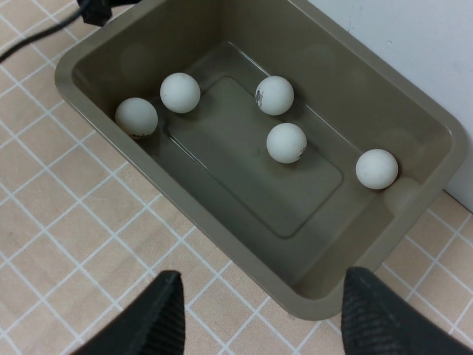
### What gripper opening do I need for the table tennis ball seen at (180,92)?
Somewhere near 4.0cm.

